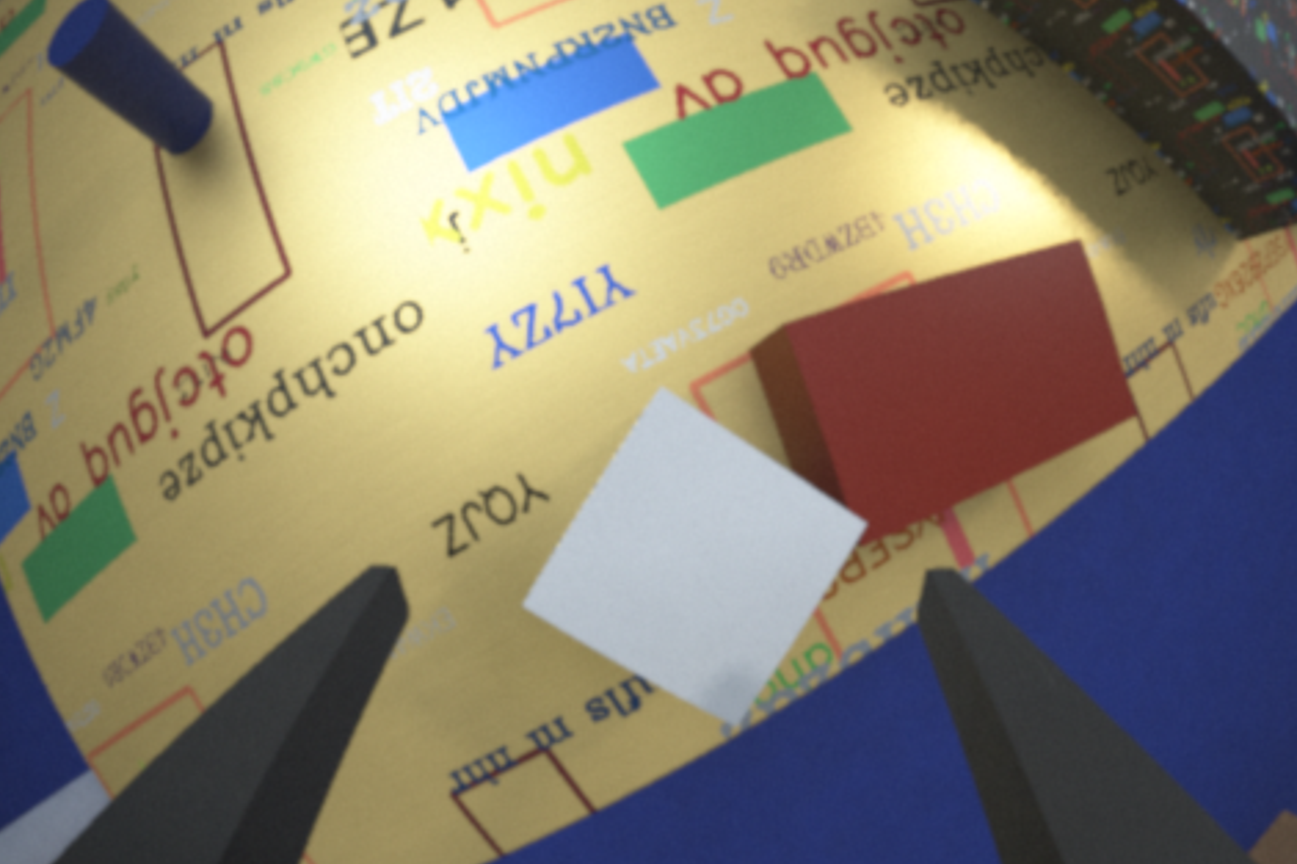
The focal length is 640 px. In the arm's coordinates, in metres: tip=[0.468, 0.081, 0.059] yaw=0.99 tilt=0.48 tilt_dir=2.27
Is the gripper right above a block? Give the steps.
Block: pixel (945, 385)
Where the gripper would land: (647, 575)
Gap right in the picture ≈ 0.080 m
Gap up in the picture ≈ 0.045 m
Picture right, in the arm's axes = (cos(yaw), sin(yaw)) = (cos(0.99), sin(0.99)) = (0.549, 0.836)
Picture up, in the arm's axes = (-sin(yaw), cos(yaw)) = (-0.836, 0.549)
Move = gap right * picture right + gap up * picture up = 0.080 * (0.549, 0.836) + 0.045 * (-0.836, 0.549) = (0.006, 0.092) m
Target = tip + move = (0.468, 0.081) + (0.006, 0.092) = (0.474, 0.173) m
Length of the move = sqrt(0.006^2 + 0.092^2) = 0.092 m
Lined up (within 0.02 m)? 0.092 >= 0.02, so no
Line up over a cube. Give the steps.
Cube: pixel (694, 558)
Where the gripper would land: (647, 575)
Gap right in the picture ≈ 0.011 m
Gap up in the picture ≈ 0.004 m
Picture right, in the arm's axes = (cos(yaw), sin(yaw)) = (cos(0.99), sin(0.99)) = (0.549, 0.836)
Picture up, in the arm's axes = (-sin(yaw), cos(yaw)) = (-0.836, 0.549)
Move = gap right * picture right + gap up * picture up = 0.011 * (0.549, 0.836) + 0.004 * (-0.836, 0.549) = (0.003, 0.011) m
Target = tip + move = (0.468, 0.081) + (0.003, 0.011) = (0.471, 0.092) m
Length of the move = sqrt(0.003^2 + 0.011^2) = 0.011 m
Already lined up (within 0.02 m)? 0.011 < 0.02, so yes
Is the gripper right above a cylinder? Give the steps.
Cylinder: pixel (136, 81)
Where the gripper would land: (647, 575)
Gap right in the picture ≈ -0.169 m
Gap up in the picture ≈ 0.145 m
Picture right, in the arm's axes = (cos(yaw), sin(yaw)) = (cos(0.99), sin(0.99)) = (0.549, 0.836)
Picture up, in the arm's axes = (-sin(yaw), cos(yaw)) = (-0.836, 0.549)
Move = gap right * picture right + gap up * picture up = -0.169 * (0.549, 0.836) + 0.145 * (-0.836, 0.549) = (-0.214, -0.062) m
Target = tip + move = (0.468, 0.081) + (-0.214, -0.062) = (0.254, 0.019) m
Length of the move = sqrt((-0.214)^2 + (-0.062)^2) = 0.223 m
Lined up (within 0.02 m)? 0.223 >= 0.02, so no
